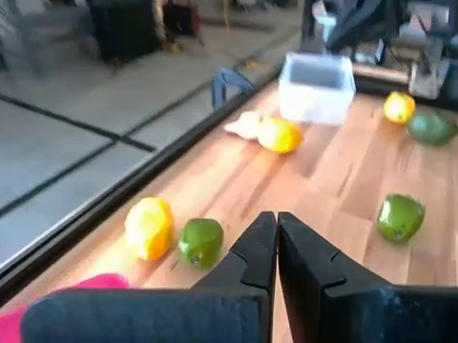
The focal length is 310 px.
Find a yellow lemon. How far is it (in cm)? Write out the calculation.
Location: (149, 219)
Edge pixels: (149, 197), (149, 259)
Size in the image = 259 − 197 = 62 px
Real size ≈ 6.2 cm
Distance from the camera = focal length × real size / size in the image = 310 × 6.2 / 62 = 31.0 cm
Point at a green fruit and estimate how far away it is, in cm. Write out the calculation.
Location: (200, 241)
Edge pixels: (194, 265), (206, 219)
Size in the image = √((206 − 194)² + (265 − 219)²) = 48 px
Real size ≈ 4.5 cm
Distance from the camera = focal length × real size / size in the image = 310 × 4.5 / 48 = 29.1 cm
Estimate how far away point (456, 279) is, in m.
0.299
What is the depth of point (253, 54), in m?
3.662
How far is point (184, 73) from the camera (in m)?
3.162
